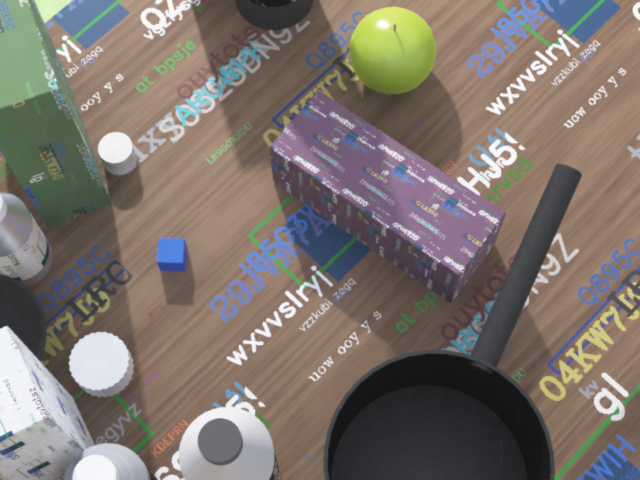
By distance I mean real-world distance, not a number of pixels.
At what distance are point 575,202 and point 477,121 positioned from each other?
4.55 inches

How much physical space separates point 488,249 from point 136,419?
13.01 inches

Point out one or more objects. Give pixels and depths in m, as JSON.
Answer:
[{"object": "cube", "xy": [172, 254], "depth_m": 0.986}, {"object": "bottle", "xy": [227, 448], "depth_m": 0.779}]

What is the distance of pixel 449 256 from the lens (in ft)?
3.049

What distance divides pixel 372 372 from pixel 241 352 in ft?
0.489

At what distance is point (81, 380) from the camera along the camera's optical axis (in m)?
0.944

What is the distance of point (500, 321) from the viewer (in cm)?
88.1

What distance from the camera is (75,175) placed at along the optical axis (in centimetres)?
95.1

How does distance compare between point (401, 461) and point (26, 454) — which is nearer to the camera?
point (26, 454)

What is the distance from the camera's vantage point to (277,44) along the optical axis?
42.69 inches

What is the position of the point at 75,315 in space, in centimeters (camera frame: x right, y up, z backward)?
(-21.0, -6.5, -99.1)

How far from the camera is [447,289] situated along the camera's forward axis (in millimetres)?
967

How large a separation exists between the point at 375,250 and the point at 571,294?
17.3 cm

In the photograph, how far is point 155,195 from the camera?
3.380 ft

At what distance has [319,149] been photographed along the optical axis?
0.964 m

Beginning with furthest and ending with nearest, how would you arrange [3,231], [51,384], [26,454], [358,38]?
1. [358,38]
2. [3,231]
3. [51,384]
4. [26,454]

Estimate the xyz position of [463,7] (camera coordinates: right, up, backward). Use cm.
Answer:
(13.6, 22.1, -109.7)

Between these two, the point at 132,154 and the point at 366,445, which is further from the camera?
the point at 132,154
